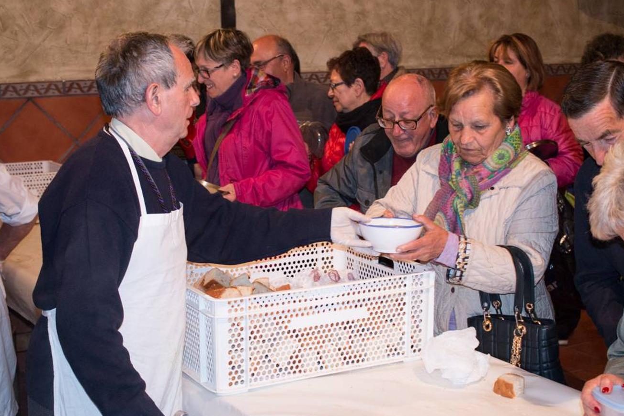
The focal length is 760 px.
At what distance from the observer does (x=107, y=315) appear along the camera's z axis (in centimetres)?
154

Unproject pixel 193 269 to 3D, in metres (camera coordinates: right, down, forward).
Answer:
(-0.35, 0.18, 2.27)

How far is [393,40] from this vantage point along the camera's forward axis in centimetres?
466

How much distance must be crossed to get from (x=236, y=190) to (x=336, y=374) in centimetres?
146

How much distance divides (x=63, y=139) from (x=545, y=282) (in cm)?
394

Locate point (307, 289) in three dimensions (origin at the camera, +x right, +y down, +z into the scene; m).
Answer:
(-0.01, 0.20, 1.83)

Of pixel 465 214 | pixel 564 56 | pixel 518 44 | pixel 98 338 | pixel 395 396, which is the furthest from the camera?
pixel 564 56

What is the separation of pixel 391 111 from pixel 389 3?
11.7ft

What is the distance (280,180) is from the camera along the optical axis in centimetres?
332

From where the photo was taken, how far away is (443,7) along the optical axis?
6.52 meters

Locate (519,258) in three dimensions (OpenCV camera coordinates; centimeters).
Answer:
(60, 14, 219)

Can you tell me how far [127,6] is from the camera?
18.0ft

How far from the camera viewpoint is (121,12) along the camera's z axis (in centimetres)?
548

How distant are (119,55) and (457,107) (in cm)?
118

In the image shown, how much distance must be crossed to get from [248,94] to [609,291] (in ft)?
6.07

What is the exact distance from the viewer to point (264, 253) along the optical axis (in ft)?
7.17

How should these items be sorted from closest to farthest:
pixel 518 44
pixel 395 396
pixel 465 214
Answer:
pixel 395 396 < pixel 465 214 < pixel 518 44

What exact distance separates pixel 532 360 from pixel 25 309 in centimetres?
214

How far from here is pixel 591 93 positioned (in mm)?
2127

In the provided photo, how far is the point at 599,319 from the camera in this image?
2.21m

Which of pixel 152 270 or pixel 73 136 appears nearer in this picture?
pixel 152 270

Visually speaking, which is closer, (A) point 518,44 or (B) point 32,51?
(A) point 518,44

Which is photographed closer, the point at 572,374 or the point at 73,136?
the point at 572,374
